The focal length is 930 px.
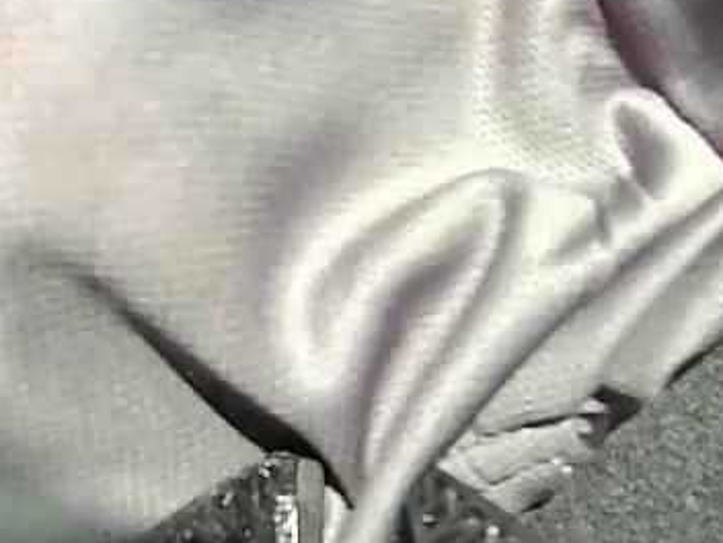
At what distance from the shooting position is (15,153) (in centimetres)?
12.7

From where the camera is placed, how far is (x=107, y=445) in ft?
0.441

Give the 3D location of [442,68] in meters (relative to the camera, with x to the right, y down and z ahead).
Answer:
(0.013, -0.031, 0.147)

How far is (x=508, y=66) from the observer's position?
148mm

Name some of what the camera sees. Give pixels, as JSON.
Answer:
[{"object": "taupe fabric", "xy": [378, 280]}]

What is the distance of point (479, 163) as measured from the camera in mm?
147

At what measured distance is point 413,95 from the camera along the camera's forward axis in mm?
146

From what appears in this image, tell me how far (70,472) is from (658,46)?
0.109 m

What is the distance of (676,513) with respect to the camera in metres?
0.143

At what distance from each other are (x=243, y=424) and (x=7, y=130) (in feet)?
0.176

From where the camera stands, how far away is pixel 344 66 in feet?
0.464

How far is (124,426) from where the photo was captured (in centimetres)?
13.5

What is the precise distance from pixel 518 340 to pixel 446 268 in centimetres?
1.5

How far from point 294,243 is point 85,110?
3.5 centimetres

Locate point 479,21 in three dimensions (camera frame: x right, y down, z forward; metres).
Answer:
(0.018, -0.039, 0.148)
